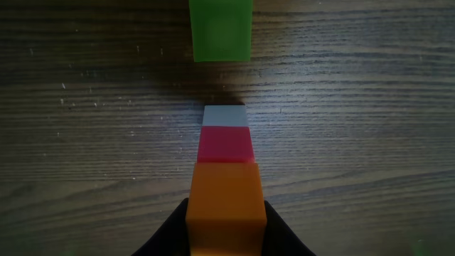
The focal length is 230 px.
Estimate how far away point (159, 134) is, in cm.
15.8
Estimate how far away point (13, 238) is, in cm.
21.8
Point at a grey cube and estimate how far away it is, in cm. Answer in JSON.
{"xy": [224, 115], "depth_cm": 13.3}
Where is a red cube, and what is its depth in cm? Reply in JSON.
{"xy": [225, 144], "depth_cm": 10.8}
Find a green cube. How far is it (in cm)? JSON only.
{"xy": [221, 30], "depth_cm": 9.8}
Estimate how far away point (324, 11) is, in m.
0.119
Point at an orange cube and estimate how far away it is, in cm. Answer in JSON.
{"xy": [225, 189], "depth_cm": 8.5}
